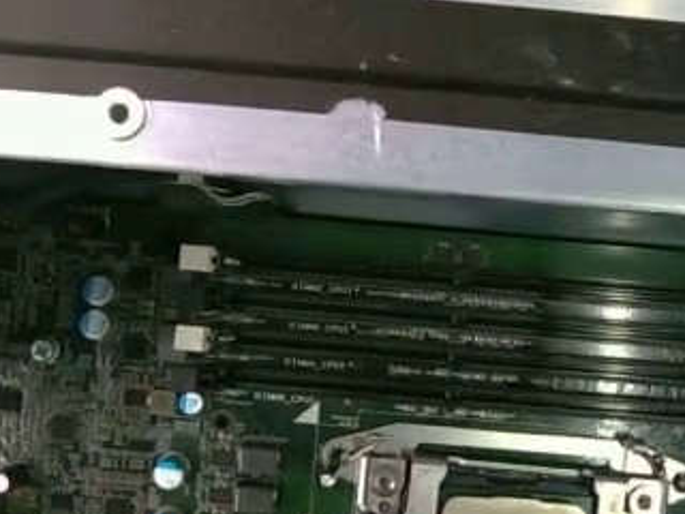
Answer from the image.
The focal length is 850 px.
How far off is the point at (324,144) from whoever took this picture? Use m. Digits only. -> 0.082
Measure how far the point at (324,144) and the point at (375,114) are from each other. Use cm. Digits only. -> 0.6
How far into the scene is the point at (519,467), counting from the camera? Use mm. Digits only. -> 228
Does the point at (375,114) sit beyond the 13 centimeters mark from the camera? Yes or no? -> no
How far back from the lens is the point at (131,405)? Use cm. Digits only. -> 22.6
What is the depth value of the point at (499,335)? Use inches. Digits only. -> 9.1
